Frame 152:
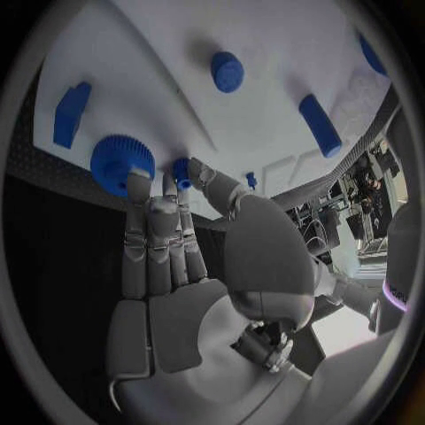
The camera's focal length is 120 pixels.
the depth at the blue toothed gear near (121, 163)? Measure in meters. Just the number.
0.076
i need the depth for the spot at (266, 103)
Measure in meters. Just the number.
0.066
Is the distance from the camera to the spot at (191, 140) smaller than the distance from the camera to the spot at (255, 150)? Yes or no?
Yes.
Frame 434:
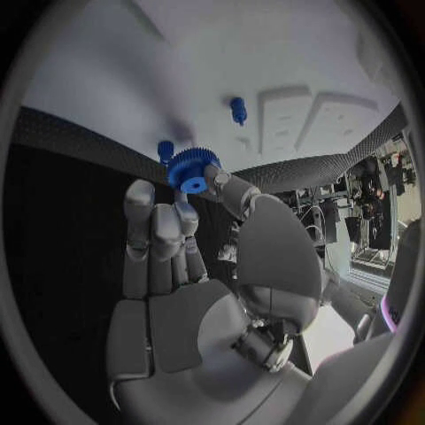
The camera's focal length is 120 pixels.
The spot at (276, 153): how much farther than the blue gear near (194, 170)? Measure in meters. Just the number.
0.069
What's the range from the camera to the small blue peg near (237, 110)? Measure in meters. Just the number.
0.090
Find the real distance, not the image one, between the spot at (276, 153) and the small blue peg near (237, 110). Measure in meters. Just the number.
0.137
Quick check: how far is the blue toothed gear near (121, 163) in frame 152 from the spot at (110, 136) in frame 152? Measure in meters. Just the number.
0.021
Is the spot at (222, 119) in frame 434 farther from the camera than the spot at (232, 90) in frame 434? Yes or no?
Yes.
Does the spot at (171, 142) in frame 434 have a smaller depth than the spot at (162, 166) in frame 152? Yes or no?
No.
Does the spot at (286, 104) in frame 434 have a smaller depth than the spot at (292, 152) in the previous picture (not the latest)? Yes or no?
Yes.
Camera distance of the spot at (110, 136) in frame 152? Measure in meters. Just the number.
0.067
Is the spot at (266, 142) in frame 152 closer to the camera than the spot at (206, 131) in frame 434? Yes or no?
Yes.
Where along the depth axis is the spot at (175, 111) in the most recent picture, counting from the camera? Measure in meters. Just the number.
0.099
